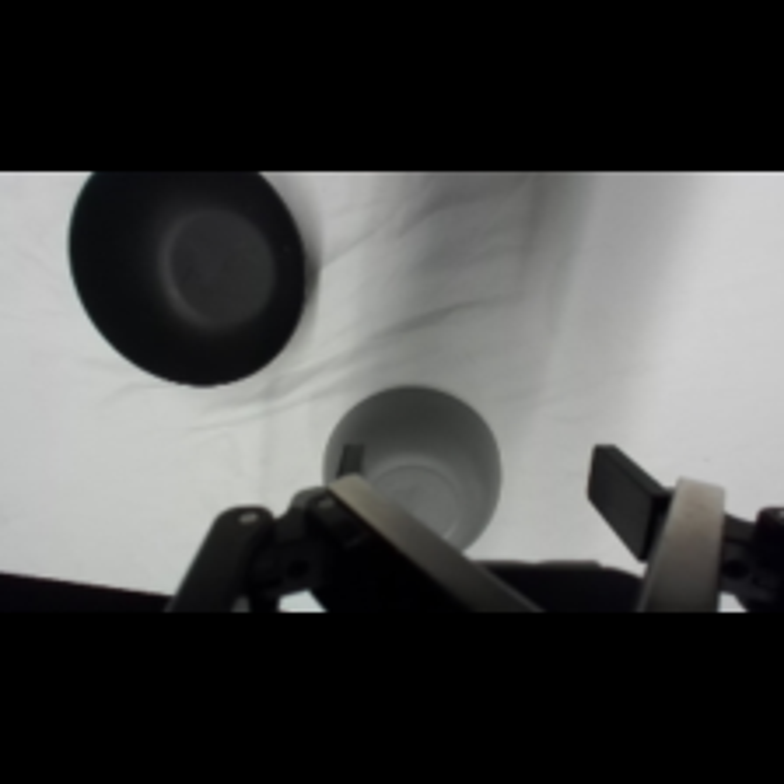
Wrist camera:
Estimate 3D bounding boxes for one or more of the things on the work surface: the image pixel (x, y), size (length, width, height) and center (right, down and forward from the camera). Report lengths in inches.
black bowl: [197, 278], [6.7, 6.5, 2.1], [-6.3, -3.7, 13.8] in

